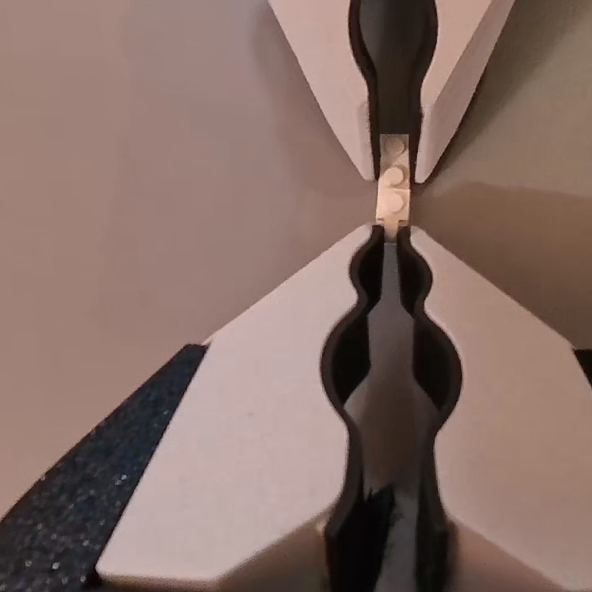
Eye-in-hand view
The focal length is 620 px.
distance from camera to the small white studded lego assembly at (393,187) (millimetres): 155
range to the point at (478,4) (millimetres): 124
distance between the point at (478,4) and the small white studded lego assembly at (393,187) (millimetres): 47
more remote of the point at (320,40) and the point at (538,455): point at (320,40)
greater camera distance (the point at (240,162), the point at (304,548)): point at (240,162)
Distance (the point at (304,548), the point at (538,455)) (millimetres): 31
